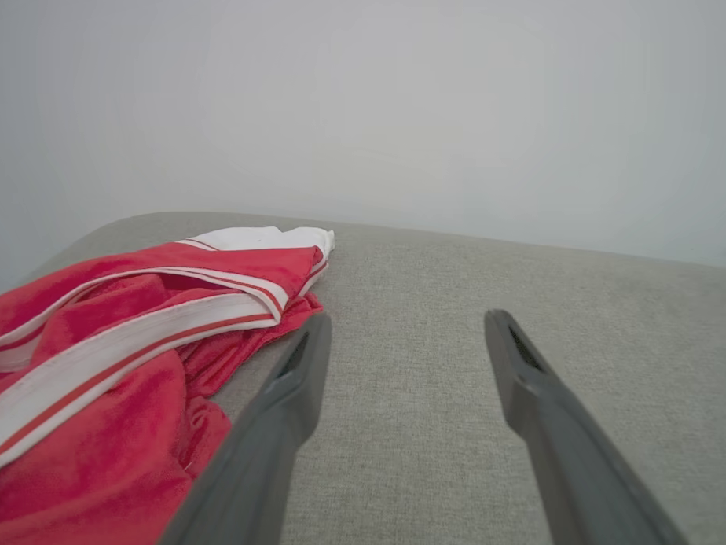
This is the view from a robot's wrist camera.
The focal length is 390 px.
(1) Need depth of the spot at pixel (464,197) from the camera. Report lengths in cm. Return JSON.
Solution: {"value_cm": 55.3}
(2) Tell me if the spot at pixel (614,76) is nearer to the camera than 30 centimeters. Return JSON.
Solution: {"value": false}
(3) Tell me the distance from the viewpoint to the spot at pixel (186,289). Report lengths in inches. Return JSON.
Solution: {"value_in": 8.8}
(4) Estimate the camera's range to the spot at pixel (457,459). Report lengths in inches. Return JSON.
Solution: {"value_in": 8.0}
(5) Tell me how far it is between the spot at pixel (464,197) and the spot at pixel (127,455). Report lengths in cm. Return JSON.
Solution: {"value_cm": 49.4}
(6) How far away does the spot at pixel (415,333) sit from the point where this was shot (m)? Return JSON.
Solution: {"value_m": 0.275}
